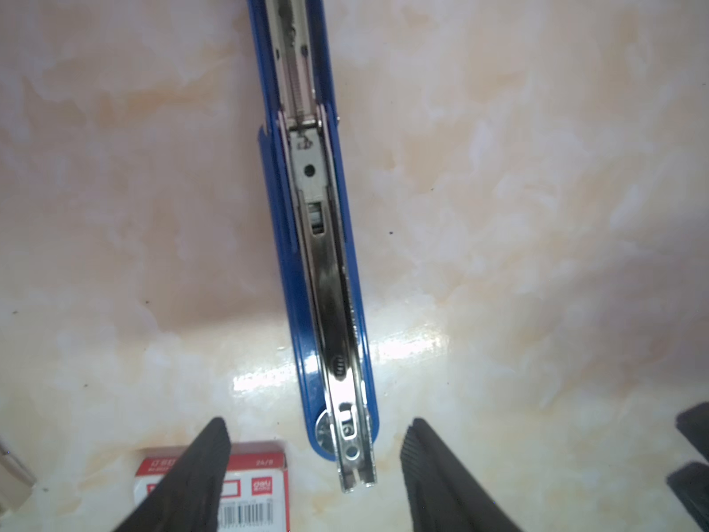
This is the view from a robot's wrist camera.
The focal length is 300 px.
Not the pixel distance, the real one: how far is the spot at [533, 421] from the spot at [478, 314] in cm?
around 7.2 cm

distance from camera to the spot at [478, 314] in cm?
around 16.0 cm

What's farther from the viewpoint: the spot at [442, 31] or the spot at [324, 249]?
the spot at [442, 31]

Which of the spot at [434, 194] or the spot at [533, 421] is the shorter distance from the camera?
the spot at [434, 194]

